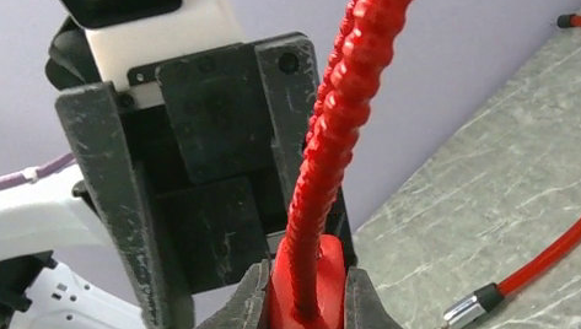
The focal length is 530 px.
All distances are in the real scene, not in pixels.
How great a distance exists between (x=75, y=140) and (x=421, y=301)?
1.607 feet

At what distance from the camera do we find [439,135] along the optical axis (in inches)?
31.64

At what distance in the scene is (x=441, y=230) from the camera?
655mm

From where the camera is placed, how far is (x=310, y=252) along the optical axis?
0.106 m

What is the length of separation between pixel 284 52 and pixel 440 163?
1.974 feet

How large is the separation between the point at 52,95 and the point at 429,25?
52.9cm

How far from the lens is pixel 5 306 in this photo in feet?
1.547

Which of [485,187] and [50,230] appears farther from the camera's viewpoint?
[485,187]

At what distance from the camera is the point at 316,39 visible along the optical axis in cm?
73.9

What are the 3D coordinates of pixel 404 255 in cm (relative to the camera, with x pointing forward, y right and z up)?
(68.1, 15.0, -12.0)

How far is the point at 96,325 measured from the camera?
50.1 cm

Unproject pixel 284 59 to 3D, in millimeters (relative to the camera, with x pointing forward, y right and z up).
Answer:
(202, -2, 38)

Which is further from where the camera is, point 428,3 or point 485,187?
point 428,3

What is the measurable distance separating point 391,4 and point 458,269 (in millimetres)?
559

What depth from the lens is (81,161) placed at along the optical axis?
7.88 inches

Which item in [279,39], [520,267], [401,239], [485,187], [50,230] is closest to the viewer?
[279,39]

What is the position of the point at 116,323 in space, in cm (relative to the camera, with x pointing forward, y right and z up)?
(51.1, -16.5, -15.2)

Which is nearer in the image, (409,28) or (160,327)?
(160,327)

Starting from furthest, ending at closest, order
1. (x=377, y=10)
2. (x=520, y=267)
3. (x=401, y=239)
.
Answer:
(x=401, y=239) → (x=520, y=267) → (x=377, y=10)

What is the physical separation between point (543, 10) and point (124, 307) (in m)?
0.685

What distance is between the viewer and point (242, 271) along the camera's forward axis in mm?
234

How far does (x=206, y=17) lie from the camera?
0.698ft

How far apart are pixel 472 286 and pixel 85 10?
47.7cm
